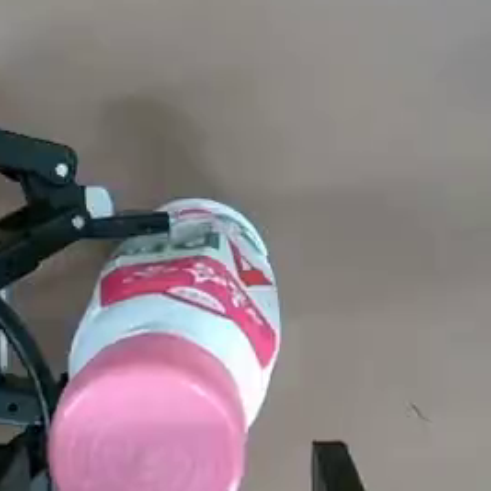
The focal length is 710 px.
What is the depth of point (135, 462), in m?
0.14
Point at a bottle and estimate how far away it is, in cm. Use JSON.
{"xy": [177, 341], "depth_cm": 15.7}
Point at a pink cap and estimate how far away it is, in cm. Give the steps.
Location: (148, 436)
Opposite edges: (50, 440), (245, 440)
Span in pixels = 245 - 50 = 195 px
Real span ≈ 3.9 cm
Depth = focal length * real span / span in pixels = 710 * 3.9 / 195 = 14.2 cm
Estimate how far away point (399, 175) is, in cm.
32.7
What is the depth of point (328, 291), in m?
0.34
